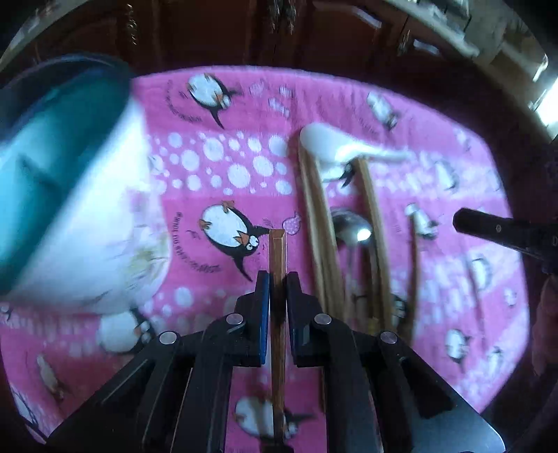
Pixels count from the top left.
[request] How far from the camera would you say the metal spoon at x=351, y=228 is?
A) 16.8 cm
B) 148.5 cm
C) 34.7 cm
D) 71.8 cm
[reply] A)
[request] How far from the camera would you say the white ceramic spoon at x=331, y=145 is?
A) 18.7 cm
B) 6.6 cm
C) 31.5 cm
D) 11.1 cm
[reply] A)
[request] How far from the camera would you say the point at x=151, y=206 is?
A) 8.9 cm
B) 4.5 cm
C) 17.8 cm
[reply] A)
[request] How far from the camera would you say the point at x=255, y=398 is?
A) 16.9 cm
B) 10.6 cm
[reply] B)
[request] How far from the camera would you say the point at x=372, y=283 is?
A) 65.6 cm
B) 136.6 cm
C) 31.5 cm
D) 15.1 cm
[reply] D)
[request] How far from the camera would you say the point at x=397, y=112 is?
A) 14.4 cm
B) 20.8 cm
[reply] B)
